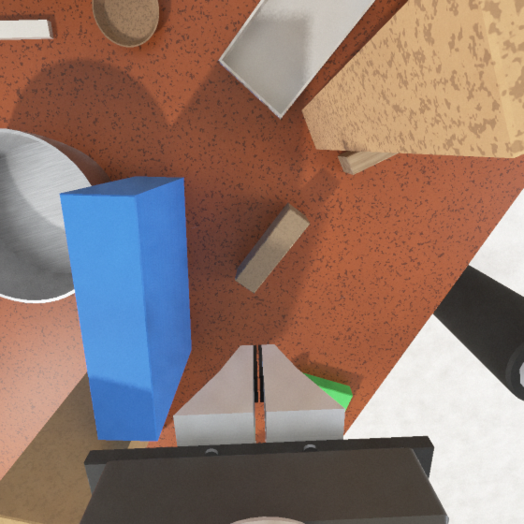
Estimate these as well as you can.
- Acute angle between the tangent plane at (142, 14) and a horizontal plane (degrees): 0
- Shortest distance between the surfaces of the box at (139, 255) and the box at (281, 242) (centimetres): 4.8
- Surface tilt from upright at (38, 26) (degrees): 90
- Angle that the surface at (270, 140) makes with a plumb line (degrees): 90
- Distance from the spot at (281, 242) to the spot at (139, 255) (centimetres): 12.5
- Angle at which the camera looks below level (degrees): 72
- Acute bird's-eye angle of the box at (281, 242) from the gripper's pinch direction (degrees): 52
